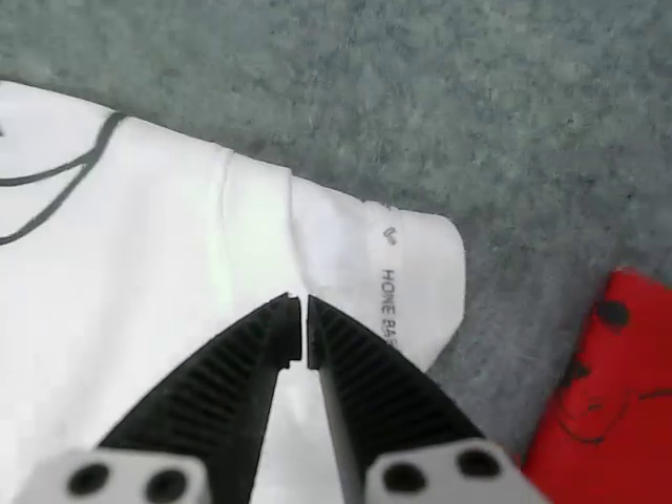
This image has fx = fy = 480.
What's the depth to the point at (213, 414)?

0.089 metres

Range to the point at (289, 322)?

0.123 metres

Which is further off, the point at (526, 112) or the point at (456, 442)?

the point at (526, 112)

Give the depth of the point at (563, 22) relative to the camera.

0.167 metres

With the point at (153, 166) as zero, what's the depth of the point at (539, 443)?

0.028 metres

